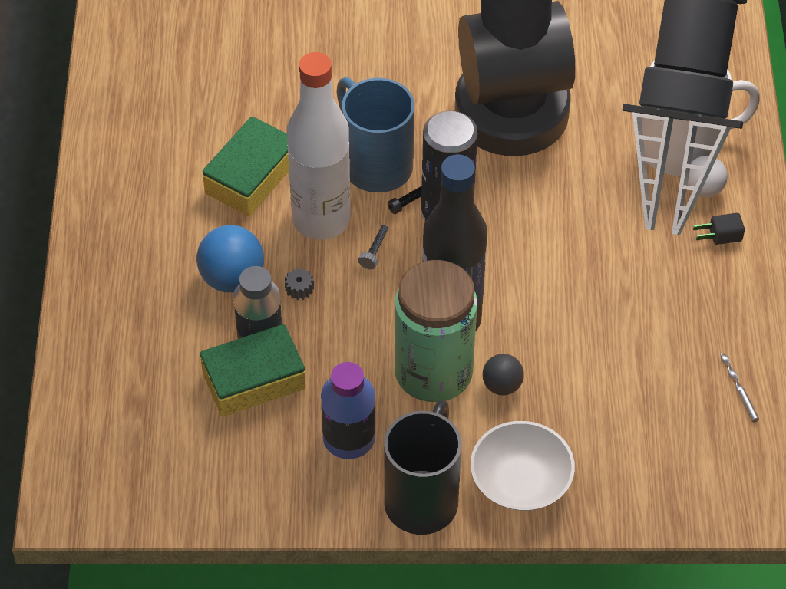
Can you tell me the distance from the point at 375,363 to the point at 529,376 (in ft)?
0.490

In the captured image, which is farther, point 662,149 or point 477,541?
point 477,541

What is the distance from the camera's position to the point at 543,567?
2717mm

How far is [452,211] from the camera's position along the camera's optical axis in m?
1.927

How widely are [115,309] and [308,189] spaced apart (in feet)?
0.739

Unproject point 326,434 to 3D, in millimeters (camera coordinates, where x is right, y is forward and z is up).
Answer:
(-62, 1973, -131)

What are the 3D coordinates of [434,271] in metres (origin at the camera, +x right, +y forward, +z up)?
(0.039, 1.947, 0.022)

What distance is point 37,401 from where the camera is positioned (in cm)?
202.6

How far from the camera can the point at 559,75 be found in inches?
84.06

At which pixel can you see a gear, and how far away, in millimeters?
(298,284), 2090 millimeters

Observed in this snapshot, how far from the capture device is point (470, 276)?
1989 mm

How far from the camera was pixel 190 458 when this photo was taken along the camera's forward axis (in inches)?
78.31

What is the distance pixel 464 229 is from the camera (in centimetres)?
194.2

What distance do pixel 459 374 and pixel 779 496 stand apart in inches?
12.55

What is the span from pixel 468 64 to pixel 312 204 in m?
0.224

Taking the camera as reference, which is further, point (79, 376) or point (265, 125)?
point (265, 125)

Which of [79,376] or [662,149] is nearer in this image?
[662,149]

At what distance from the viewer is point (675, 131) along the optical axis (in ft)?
7.012
